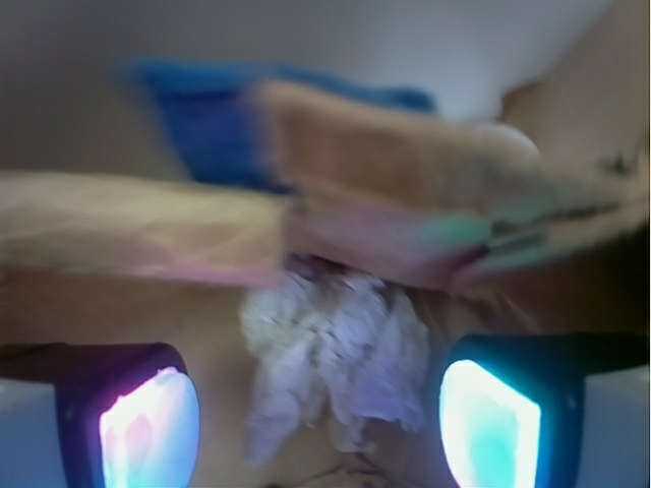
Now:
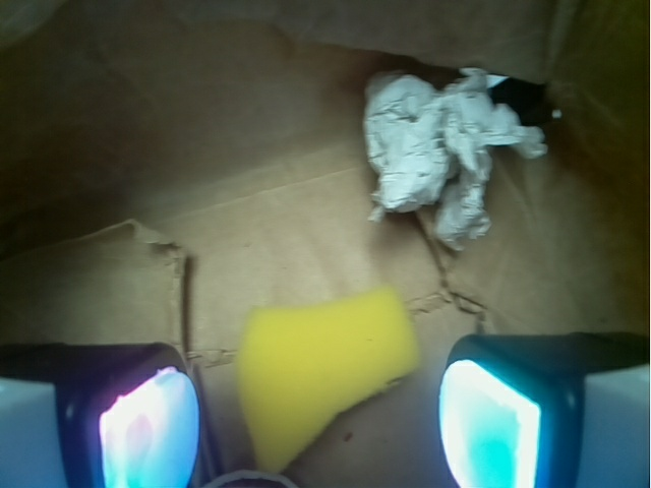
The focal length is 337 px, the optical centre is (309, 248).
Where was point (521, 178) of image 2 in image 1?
[445, 325]
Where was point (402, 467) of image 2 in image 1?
out of view
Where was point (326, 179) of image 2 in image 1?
[217, 341]
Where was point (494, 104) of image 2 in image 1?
[387, 311]
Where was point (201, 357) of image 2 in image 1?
out of view
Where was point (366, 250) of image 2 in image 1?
hidden
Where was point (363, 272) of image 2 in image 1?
hidden
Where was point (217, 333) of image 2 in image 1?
out of view
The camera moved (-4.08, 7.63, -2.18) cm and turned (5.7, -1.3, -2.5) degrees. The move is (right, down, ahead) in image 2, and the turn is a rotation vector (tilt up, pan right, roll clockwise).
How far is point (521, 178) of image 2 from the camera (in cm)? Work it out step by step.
In image 1: (445, 325)
Lens distortion: too large to triangulate
Depth by eye ≈ 14.6 cm
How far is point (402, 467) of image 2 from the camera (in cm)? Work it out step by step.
In image 1: out of view, so can't triangulate
Depth by eye ≈ 11.2 cm
